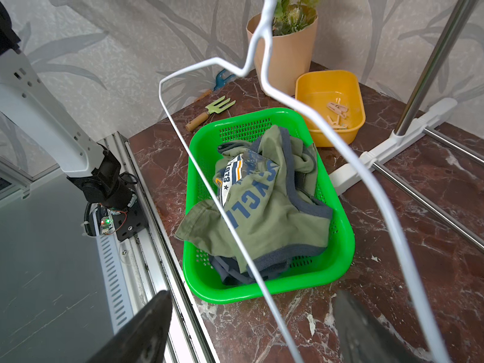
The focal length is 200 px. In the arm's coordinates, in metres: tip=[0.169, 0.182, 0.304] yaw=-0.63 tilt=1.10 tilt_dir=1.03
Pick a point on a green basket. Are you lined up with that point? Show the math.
Green basket: pixel (343, 256)
Where the gripper would land if lowered straight down: (282, 330)
Offset right in the image ≈ 0.097 m
Offset up in the image ≈ 0.078 m
Image right, in the arm's axes = (cos(yaw), sin(yaw)) = (cos(-0.63), sin(-0.63)) = (0.808, -0.589)
Image up, in the arm's axes = (-sin(yaw), cos(yaw)) = (0.589, 0.808)
Move = offset right × image right + offset up × image up = 0.097 × (0.808, -0.589) + 0.078 × (0.589, 0.808) = (0.124, 0.006) m
New position = tip + move = (0.169, 0.182) + (0.124, 0.006) = (0.293, 0.188) m
Distance to move = √(0.124² + 0.006²) = 0.124 m
Lined up (within 0.02 m)? 0.124 ≥ 0.02, so no
